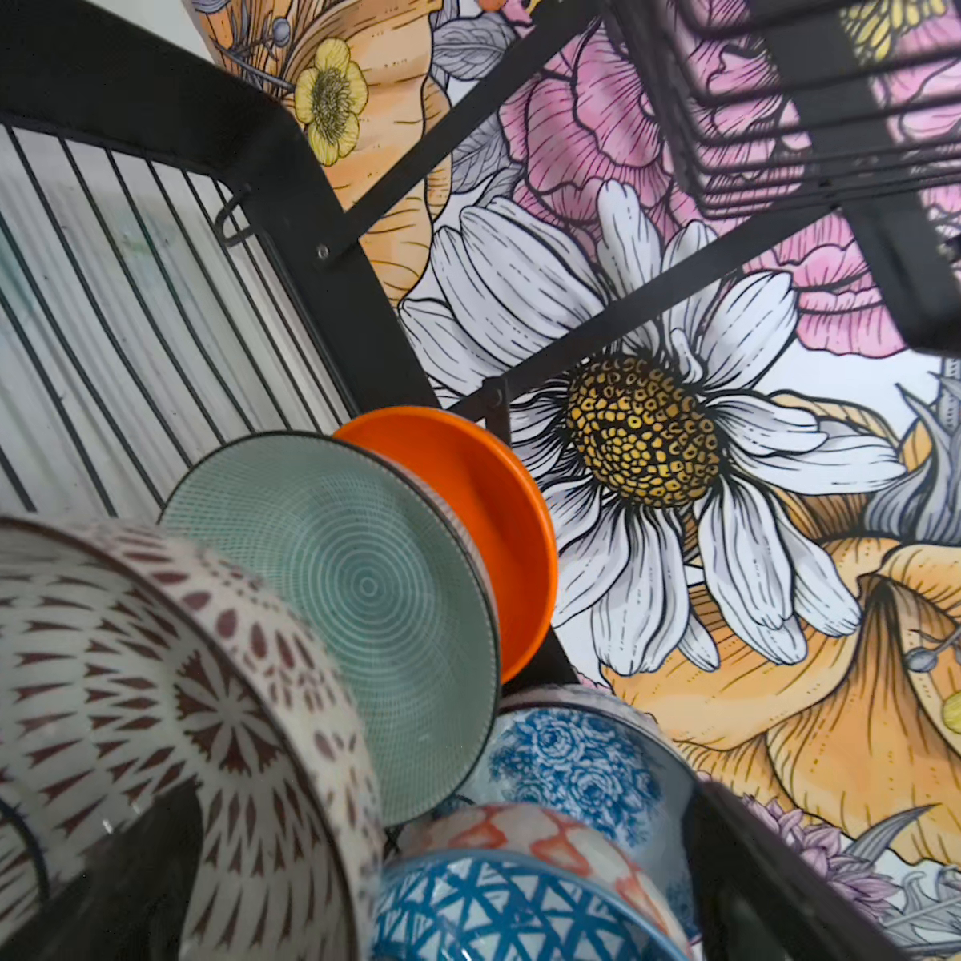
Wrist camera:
**how far is the teal-lined bowl at x=350, y=599 in front of gripper along the direction its pointing
(in millimeters) Leave out the unit.**
92

